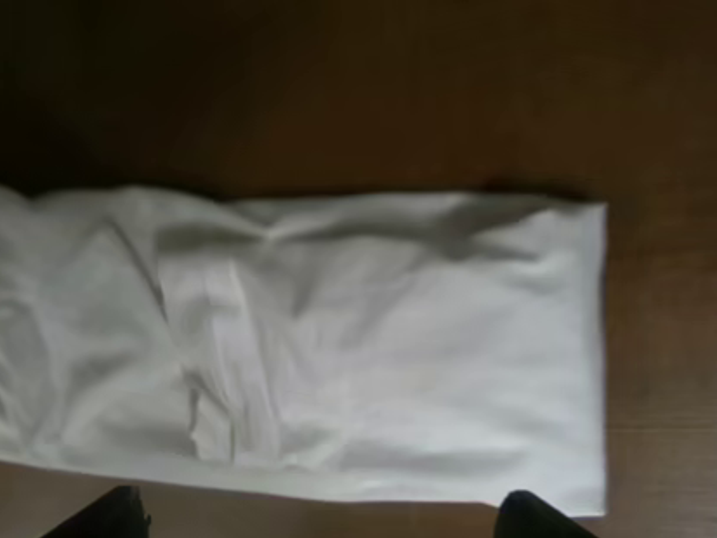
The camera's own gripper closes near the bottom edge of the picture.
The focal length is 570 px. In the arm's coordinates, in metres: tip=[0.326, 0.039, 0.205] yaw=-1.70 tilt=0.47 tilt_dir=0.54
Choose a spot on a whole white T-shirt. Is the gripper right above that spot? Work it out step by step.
Whole white T-shirt: at (264, 354)
Going straight down, the gripper lands at: (444, 352)
Offset right in the image ≈ -0.103 m
Offset up in the image ≈ -0.006 m
Image right, in the arm's axes = (cos(yaw), sin(yaw)) = (cos(-1.70), sin(-1.70)) = (-0.129, -0.992)
Image up, in the arm's axes = (-sin(yaw), cos(yaw)) = (0.992, -0.129)
Move = offset right × image right + offset up × image up = -0.103 × (-0.129, -0.992) + (-0.006) × (0.992, -0.129) = (0.007, 0.103) m
New position = tip + move = (0.326, 0.039) + (0.007, 0.103) = (0.333, 0.142) m
Distance to move = √(0.007² + 0.103²) = 0.103 m
Lined up (within 0.02 m)? 0.103 ≥ 0.02, so no
